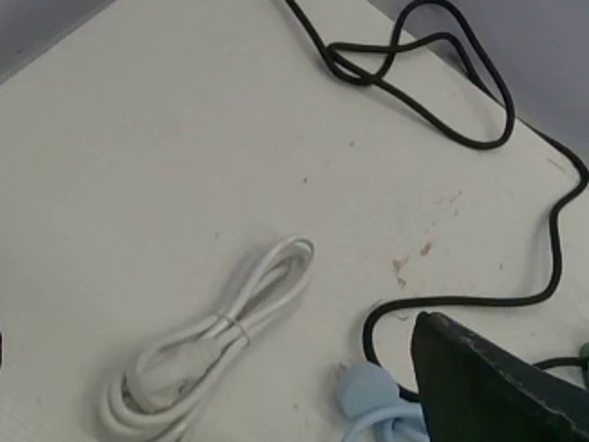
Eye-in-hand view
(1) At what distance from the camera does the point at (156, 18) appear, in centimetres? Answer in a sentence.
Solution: From the lens, the point at (156, 18) is about 54.5 cm away.
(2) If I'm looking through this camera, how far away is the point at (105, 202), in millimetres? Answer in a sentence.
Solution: Looking through the camera, the point at (105, 202) is about 451 mm away.
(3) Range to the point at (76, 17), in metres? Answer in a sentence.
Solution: The range from the camera to the point at (76, 17) is 0.559 m.
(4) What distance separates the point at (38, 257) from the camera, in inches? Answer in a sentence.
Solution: Relative to the camera, the point at (38, 257) sits at a depth of 16.4 in.
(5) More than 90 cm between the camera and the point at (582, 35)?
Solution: no
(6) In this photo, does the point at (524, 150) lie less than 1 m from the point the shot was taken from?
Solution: yes
